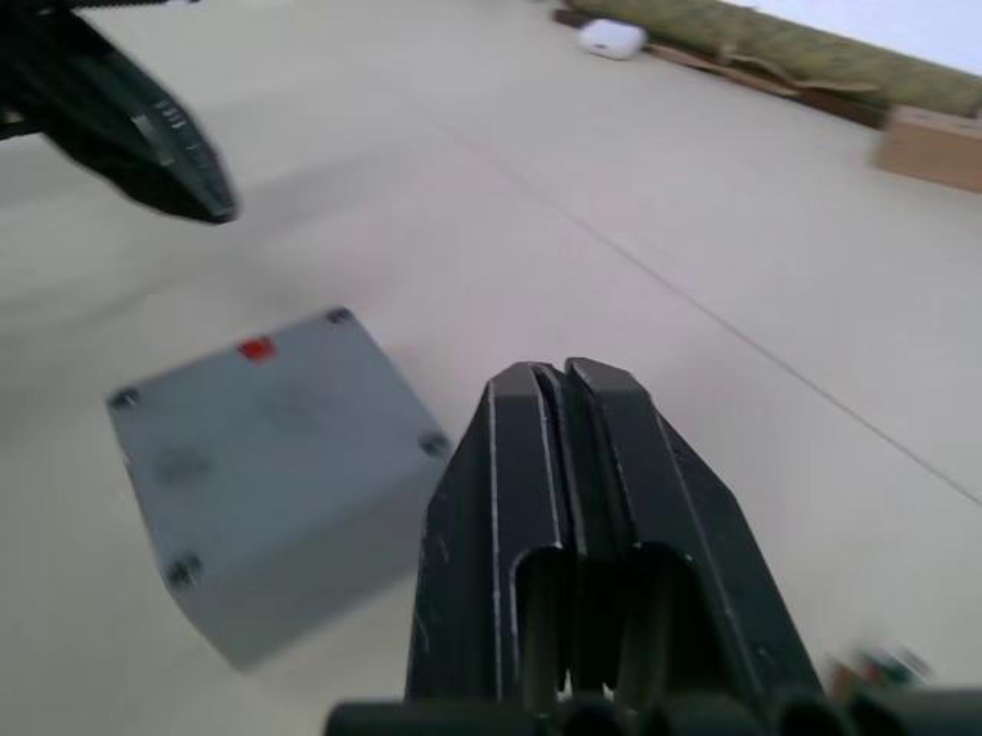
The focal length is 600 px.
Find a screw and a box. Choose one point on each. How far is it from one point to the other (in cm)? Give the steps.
Screw: at (339, 315), depth: about 19.2 cm
Box: at (287, 459), depth: about 15.6 cm
Offset across the image: about 4.1 cm
Depth offset = 19.2 - 15.6 = 3.6 cm
Total distance = sqrt(offset across the image^2 + depth offset^2) = sqrt(4.1^2 + 3.6^2) = 5.5 cm
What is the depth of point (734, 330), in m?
0.282
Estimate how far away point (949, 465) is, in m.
0.234
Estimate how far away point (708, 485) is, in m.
0.067
